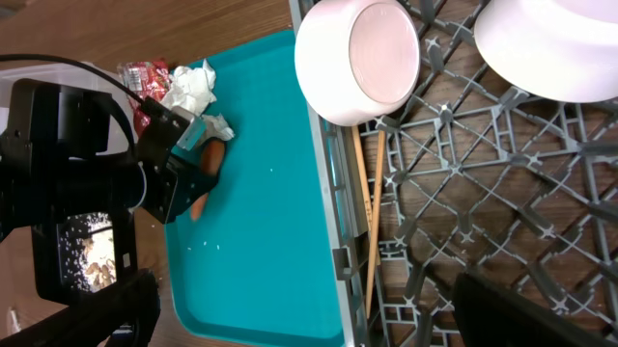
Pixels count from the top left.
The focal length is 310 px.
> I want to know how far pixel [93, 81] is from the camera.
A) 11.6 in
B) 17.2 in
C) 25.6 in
B
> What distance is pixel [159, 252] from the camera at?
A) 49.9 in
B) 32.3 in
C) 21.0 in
C
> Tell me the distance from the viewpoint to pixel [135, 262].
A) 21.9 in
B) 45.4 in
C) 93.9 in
A
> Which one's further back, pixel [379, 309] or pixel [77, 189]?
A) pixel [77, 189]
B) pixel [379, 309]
B
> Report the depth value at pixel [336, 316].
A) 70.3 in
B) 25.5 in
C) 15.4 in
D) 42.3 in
C
